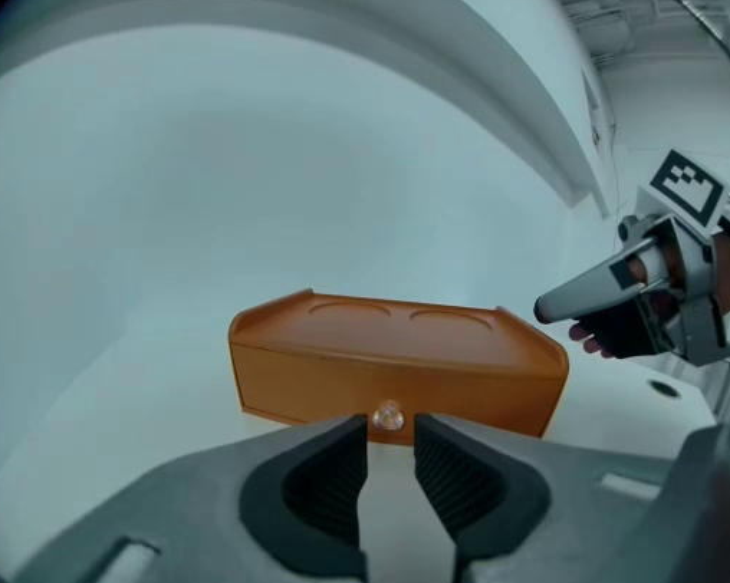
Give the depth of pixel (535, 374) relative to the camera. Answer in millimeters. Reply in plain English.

Measured from the camera, pixel (535, 374) is 114 millimeters away.

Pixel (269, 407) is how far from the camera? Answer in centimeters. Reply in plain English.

In camera coordinates, pixel (269, 407) has a depth of 15.4 centimeters.

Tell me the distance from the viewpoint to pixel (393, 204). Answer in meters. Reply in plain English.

Looking through the camera, pixel (393, 204) is about 0.433 meters away.

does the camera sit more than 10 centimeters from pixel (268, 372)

Yes.

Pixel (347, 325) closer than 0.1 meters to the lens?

No.

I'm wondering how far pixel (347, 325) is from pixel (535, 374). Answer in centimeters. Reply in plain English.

Pixel (535, 374) and pixel (347, 325) are 14.1 centimeters apart.

